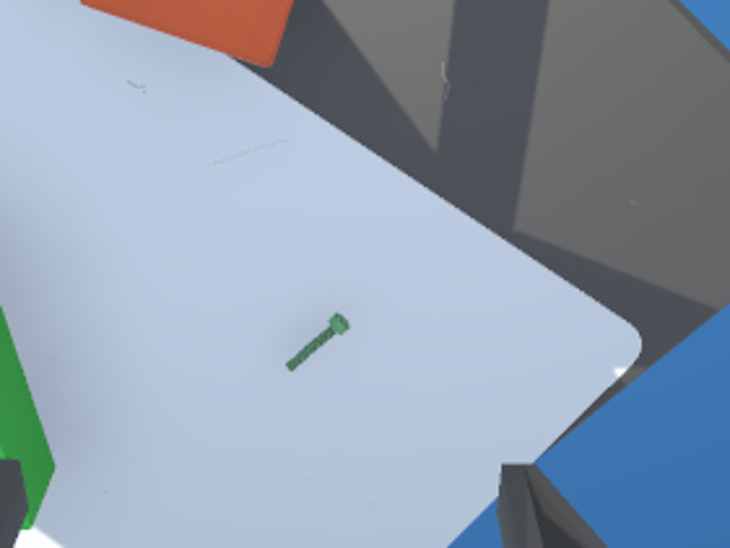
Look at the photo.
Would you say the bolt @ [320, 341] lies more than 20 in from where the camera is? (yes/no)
no

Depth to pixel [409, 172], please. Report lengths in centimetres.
26.1 cm

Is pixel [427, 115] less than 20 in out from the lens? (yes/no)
yes

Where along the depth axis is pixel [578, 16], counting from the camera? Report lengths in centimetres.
24.3 cm

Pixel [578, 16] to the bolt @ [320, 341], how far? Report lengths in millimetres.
108 mm

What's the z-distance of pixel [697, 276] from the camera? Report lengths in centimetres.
27.7 cm

